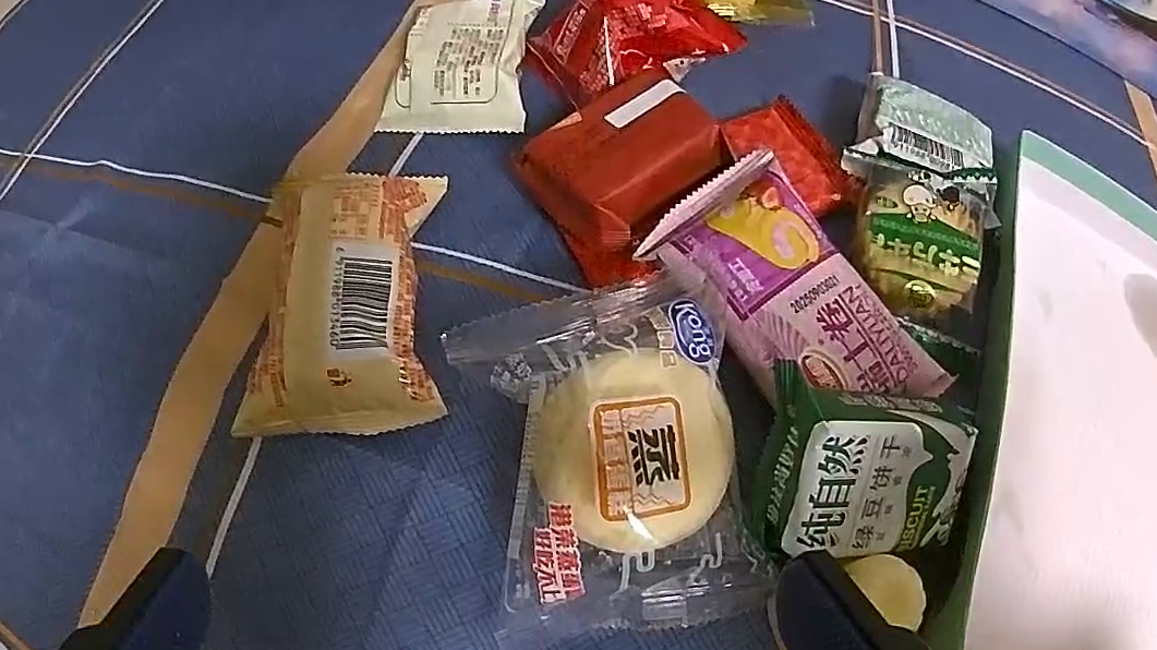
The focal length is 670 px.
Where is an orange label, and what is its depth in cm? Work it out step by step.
Pixel: (641, 438)
Endpoints: (634, 400), (646, 517)
Apparent span = sqrt((646 - 634)**2 + (517 - 400)**2) = 118 px
Physical span ~ 3.0 cm
Depth = focal length * physical span / apparent span = 670 * 3.0 / 118 = 17.0 cm
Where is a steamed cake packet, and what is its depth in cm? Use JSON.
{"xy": [744, 241], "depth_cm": 19.6}
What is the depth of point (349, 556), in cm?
20.4
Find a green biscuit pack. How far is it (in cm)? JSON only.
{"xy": [853, 472], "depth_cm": 15.5}
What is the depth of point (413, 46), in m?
0.278
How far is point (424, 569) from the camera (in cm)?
20.0
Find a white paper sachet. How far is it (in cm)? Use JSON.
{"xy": [466, 49], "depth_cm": 27.3}
